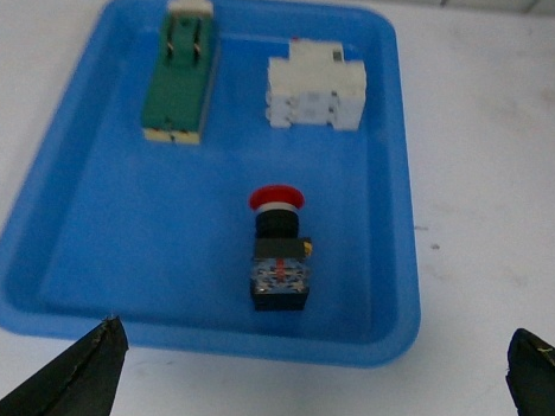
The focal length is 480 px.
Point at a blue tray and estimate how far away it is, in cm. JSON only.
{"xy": [113, 230], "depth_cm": 34.1}
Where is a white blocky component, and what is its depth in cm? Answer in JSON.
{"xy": [316, 85], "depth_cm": 37.5}
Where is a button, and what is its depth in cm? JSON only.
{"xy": [279, 248], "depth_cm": 29.8}
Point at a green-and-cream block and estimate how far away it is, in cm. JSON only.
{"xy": [177, 70], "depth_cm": 38.8}
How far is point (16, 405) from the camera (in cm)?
7.2
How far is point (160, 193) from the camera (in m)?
0.359
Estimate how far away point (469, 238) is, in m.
0.348
